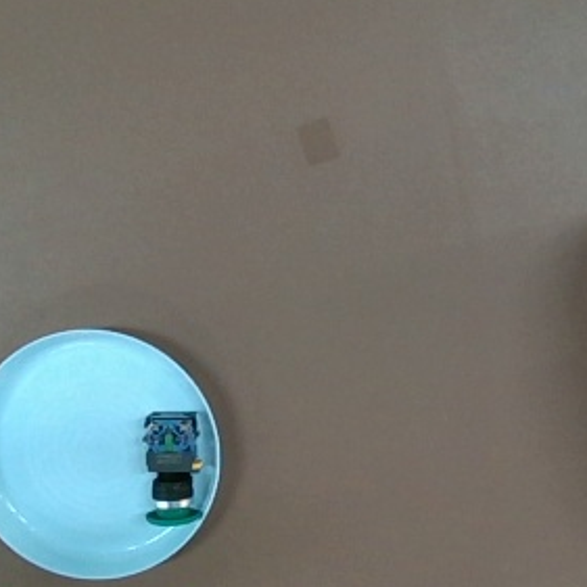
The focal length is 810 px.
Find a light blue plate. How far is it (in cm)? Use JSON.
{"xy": [57, 454], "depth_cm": 59.6}
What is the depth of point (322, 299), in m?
0.58
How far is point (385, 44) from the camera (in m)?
0.57
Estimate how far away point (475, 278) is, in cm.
58.3
